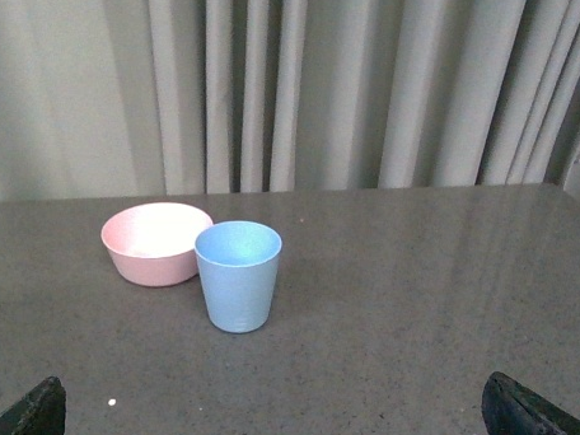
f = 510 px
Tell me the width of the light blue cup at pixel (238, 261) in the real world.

Close to 6.5 cm.

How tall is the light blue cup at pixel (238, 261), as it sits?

I'd say 8.1 cm.

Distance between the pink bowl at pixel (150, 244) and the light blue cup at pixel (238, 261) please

They're about 14.5 cm apart.

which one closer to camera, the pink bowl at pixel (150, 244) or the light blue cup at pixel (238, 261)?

The light blue cup, I think.

